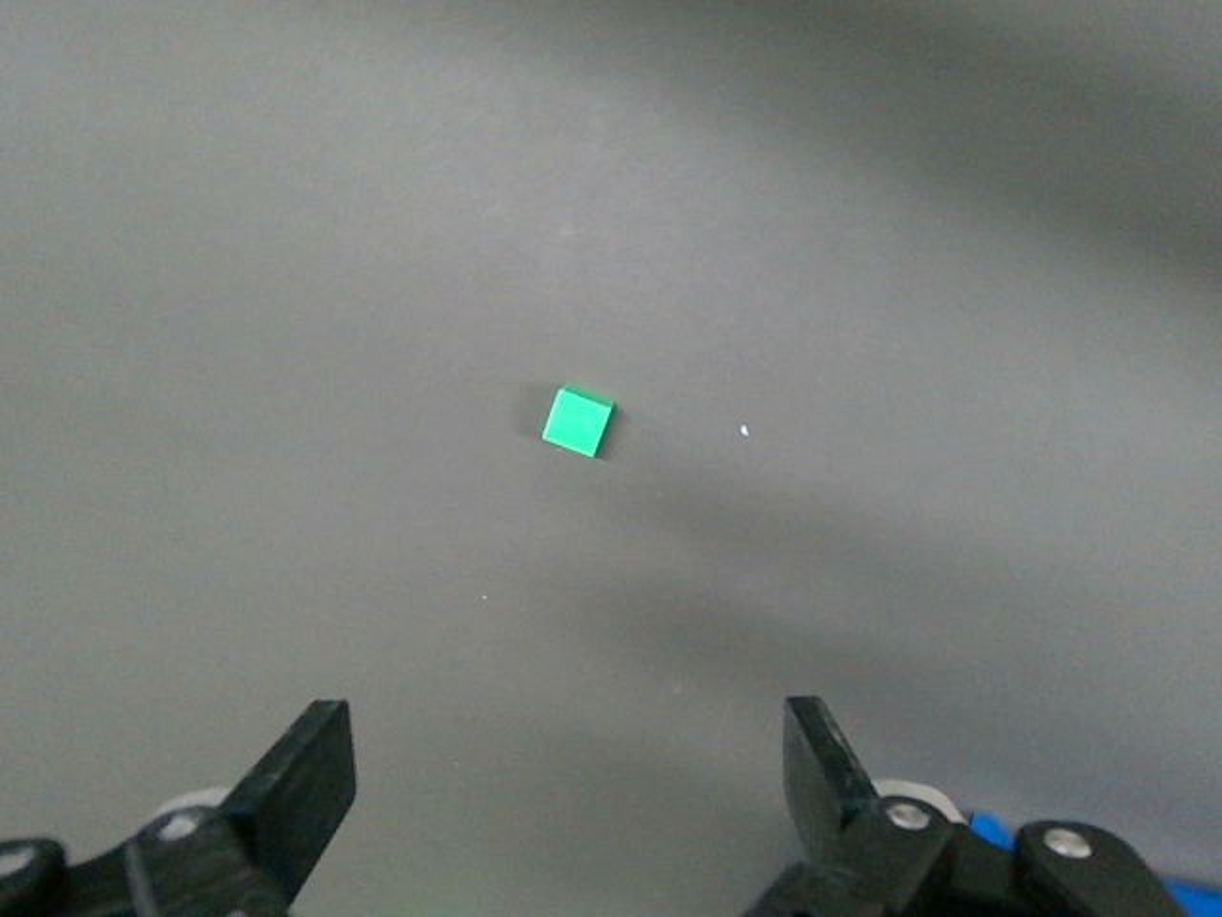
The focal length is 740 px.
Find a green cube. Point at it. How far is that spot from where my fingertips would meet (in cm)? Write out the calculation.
Where the fingertips would meet: pixel (570, 746), depth ≈ 16.4 cm
Green cube: pixel (579, 419), depth ≈ 50.1 cm
Ahead = object depth − fingertip depth = 50.1 − 16.4 = 33.7 cm
Right of the fingertips ≈ -1.5 cm
Down from the fingertips ≈ -9.4 cm
Distance = √(ahead² + right² + down²) = √(33.7² + (-1.5)² + (-9.4)²) = 35.0 cm
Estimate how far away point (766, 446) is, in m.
0.51
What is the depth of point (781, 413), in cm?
50.9
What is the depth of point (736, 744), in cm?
55.8
